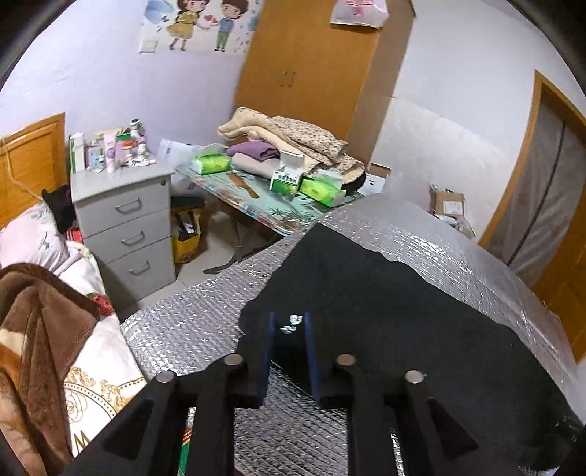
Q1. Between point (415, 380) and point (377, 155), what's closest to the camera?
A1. Point (415, 380)

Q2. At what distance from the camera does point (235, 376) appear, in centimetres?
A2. 7.0 cm

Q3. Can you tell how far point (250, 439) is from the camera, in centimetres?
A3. 9.7 cm

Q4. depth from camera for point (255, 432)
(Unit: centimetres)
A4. 10.1 cm

